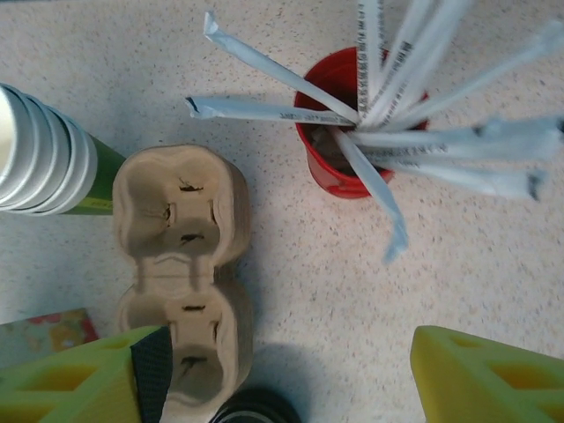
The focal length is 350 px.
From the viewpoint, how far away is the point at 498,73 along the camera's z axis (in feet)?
0.604

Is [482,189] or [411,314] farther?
[411,314]

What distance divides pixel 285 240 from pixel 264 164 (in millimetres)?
84

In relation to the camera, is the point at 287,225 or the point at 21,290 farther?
the point at 21,290

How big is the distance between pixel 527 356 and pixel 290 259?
0.287m

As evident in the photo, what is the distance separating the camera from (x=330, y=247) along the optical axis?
34.9cm

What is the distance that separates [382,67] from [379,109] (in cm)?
3.0

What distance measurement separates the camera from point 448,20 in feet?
0.627

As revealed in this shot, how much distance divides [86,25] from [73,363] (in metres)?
0.482

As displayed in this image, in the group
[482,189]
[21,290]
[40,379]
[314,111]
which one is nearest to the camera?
[40,379]

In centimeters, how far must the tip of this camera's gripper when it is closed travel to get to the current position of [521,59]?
18.2

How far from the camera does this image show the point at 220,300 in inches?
10.50

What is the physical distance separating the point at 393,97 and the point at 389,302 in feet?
0.634

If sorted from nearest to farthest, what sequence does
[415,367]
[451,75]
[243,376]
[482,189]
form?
[415,367]
[482,189]
[243,376]
[451,75]

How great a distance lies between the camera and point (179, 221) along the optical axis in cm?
32.0

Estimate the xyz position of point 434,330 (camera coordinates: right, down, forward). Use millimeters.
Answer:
(36, 28, 83)

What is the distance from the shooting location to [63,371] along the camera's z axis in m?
0.070

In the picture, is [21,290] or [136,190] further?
[21,290]

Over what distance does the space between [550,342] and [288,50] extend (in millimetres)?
386

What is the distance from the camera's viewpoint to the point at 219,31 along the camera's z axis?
187 mm

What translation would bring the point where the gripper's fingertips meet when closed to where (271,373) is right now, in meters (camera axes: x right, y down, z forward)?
(-0.013, 0.124, 0.251)

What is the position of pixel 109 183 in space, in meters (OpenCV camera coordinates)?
(-0.160, -0.029, 0.317)

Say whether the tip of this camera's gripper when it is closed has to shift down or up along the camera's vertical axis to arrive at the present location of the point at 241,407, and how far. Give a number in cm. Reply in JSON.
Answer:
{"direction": "down", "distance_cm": 13.0}

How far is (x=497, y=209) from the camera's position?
32.9 centimetres

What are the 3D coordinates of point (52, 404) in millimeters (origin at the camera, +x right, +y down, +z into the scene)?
(-38, 31, 56)

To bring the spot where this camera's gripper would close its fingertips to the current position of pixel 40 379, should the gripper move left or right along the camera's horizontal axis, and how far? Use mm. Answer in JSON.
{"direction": "left", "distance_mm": 49}

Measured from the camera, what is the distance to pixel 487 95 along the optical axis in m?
0.342
